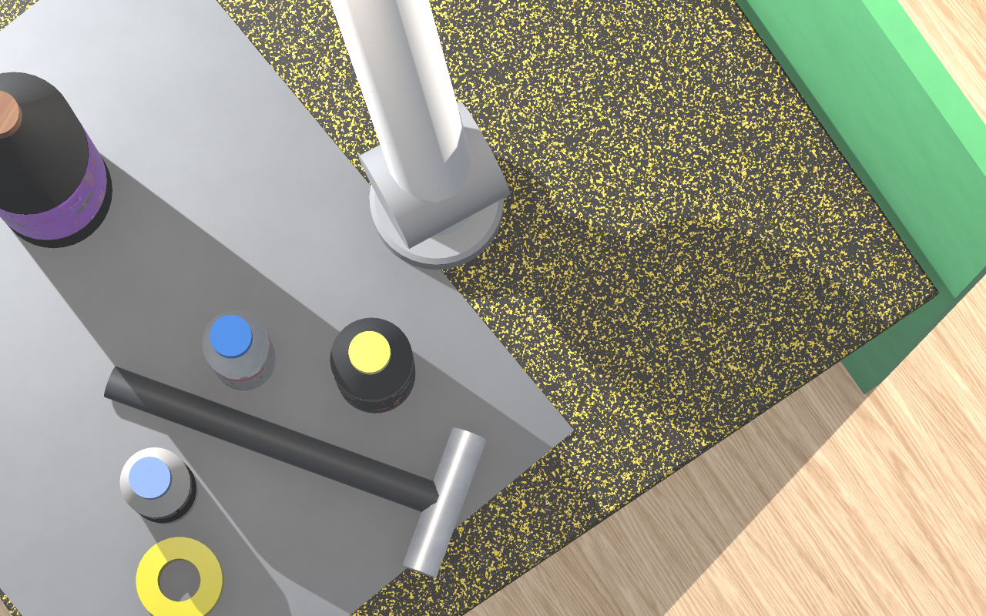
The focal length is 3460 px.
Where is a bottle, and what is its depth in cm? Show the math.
Pixel: (373, 365)
Opposite edges: (333, 375), (412, 355)
Size in pixels = √((412 − 333)² + (375 − 355)²) = 81 px
True size ≈ 5.9 cm
Depth = focal length × true size ÷ size in pixels = 3460 × 5.9 ÷ 81 = 252.0 cm
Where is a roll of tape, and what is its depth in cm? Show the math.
Pixel: (168, 556)
Opposite edges: (136, 576), (223, 576)
Size in pixels = 223 − 136 = 87 px
True size ≈ 6.5 cm
Depth = focal length × true size ÷ size in pixels = 3460 × 6.5 ÷ 87 = 258.5 cm
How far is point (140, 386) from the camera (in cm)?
259.0
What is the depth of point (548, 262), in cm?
263.0
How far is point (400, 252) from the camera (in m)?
2.60
